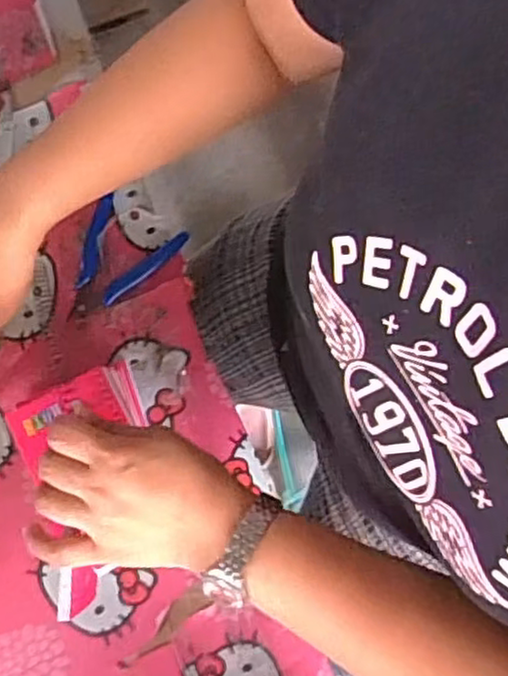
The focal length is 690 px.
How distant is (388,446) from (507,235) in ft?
0.43

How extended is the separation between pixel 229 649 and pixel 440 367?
1.081 feet

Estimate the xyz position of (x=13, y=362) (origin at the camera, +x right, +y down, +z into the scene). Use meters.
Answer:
(-0.201, 0.020, 0.575)

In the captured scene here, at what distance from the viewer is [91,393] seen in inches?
20.41

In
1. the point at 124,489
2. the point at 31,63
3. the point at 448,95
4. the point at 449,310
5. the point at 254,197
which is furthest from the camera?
the point at 254,197

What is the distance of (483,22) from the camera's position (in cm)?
25.2

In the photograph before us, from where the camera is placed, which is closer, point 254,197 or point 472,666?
point 472,666

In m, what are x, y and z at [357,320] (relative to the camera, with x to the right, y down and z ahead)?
(0.052, -0.009, 0.348)

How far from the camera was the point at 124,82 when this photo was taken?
1.441 feet

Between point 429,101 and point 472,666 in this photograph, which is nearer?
point 429,101

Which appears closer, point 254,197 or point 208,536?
point 208,536

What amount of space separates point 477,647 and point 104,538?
0.698 ft

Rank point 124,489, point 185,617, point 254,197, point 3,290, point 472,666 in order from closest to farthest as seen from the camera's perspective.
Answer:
point 472,666 → point 124,489 → point 3,290 → point 185,617 → point 254,197

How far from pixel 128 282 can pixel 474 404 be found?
0.36 metres

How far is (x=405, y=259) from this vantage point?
31.5 cm

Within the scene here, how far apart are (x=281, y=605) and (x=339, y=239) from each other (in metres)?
0.20

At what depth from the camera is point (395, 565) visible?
1.328 ft

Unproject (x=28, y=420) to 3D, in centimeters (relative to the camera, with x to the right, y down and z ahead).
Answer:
(-16.7, 6.1, 51.1)

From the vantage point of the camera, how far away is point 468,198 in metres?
0.28

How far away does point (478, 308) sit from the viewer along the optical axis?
291mm

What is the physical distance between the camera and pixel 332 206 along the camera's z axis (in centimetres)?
34.3

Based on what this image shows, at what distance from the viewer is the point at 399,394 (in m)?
0.34

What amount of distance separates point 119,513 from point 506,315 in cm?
24.5
